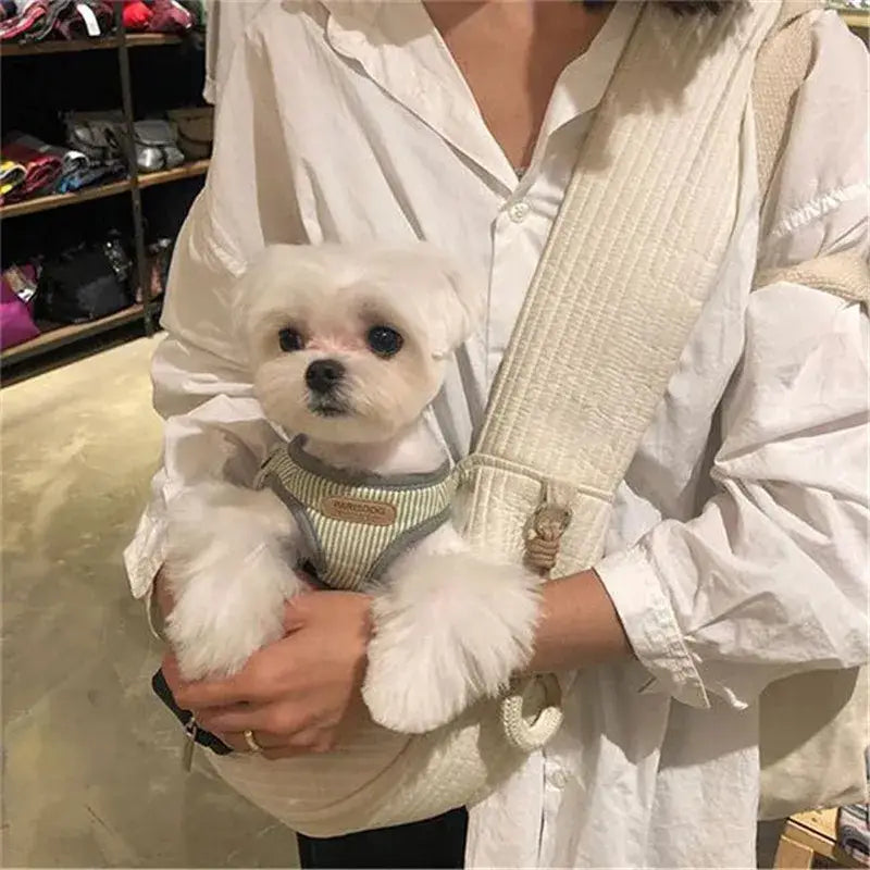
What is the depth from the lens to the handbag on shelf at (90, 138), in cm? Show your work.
Edges: (65, 134), (124, 134)
Actual size across the line of sight ≈ 18.1 cm
Apparent size = 124 − 65 = 59 px
Focal length ≈ 1110 px
Distance from the camera = focal length × actual size ÷ apparent size = 1110 × 18.1 ÷ 59 = 340.5 cm
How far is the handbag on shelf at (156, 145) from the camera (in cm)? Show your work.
Edges: (159, 118), (159, 171)
Actual size across the line of sight ≈ 17.0 cm
Apparent size = 171 − 118 = 53 px
Distance from the camera = focal length × actual size ÷ apparent size = 1110 × 17.0 ÷ 53 = 356.0 cm
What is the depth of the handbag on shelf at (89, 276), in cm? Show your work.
Edges: (35, 296), (133, 296)
Actual size across the line of sight ≈ 30.4 cm
Apparent size = 133 − 35 = 98 px
Distance from the camera = focal length × actual size ÷ apparent size = 1110 × 30.4 ÷ 98 = 344.3 cm
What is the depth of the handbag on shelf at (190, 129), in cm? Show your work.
Edges: (190, 107), (190, 160)
Actual size across the line of sight ≈ 17.8 cm
Apparent size = 160 − 107 = 53 px
Distance from the camera = focal length × actual size ÷ apparent size = 1110 × 17.8 ÷ 53 = 372.8 cm
